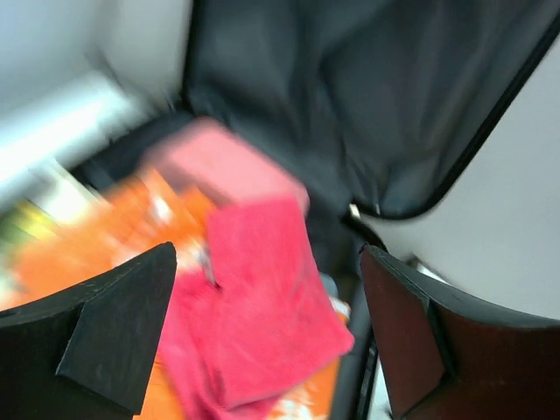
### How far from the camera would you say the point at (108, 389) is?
9.3 cm.

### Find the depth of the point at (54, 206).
31.1 cm.

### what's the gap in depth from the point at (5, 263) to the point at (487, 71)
12.7 cm.

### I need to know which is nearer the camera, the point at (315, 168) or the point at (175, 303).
The point at (175, 303).

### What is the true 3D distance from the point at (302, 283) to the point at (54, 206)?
24.4 cm.

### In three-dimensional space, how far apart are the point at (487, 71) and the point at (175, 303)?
43.3 cm.

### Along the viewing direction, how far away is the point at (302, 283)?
34.6 cm.

